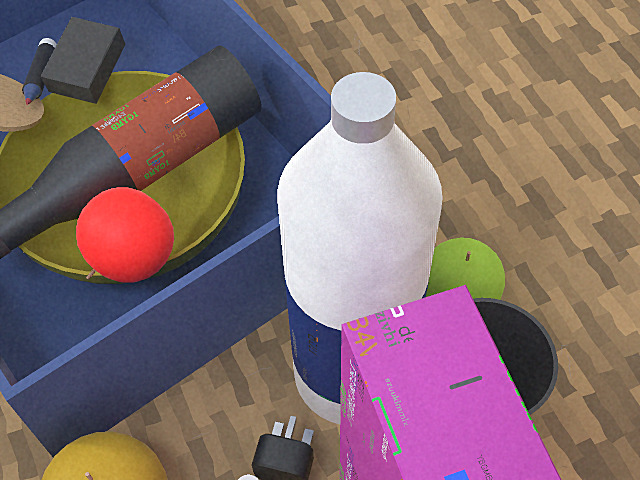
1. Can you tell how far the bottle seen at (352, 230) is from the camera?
452 mm.
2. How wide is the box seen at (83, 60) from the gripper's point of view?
47 mm.
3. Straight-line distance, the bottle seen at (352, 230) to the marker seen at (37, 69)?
404 mm.
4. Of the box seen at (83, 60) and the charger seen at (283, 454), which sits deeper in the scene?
The box.
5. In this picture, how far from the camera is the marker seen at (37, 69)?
741 mm.
